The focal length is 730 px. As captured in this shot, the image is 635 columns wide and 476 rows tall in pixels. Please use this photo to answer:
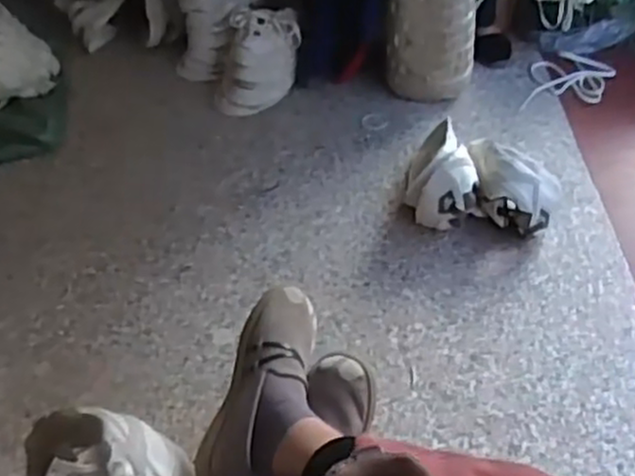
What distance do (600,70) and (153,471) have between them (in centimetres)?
129.4

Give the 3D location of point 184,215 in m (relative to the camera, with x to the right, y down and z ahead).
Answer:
(-0.231, -0.040, 1.287)

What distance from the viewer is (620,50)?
1705 millimetres

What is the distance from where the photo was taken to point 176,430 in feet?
3.195

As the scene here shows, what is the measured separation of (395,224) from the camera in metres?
1.251

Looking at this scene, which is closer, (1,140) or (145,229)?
(145,229)

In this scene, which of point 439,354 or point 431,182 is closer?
point 439,354

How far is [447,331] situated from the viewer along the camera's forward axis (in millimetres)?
1078

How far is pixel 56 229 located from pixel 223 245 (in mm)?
290

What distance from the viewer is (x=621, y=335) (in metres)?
1.052

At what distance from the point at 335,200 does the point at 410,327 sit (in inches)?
12.34

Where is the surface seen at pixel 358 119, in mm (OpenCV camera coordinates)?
(84, -243, 1492)

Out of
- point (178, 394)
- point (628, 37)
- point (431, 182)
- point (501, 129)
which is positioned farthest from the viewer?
point (628, 37)

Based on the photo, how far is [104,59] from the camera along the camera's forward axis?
172.5 cm

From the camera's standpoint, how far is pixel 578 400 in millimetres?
977

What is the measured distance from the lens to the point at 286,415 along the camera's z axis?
2.574 feet

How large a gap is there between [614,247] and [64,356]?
0.873 metres

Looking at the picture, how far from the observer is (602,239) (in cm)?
120.3

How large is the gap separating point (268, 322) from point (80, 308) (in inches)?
16.36

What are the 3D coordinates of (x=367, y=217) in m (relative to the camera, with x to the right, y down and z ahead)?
(0.088, -0.036, 1.269)

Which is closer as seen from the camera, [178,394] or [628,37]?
[178,394]

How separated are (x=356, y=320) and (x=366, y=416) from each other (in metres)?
0.279

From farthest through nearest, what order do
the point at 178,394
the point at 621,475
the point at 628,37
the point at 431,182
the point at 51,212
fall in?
the point at 628,37 → the point at 51,212 → the point at 431,182 → the point at 178,394 → the point at 621,475
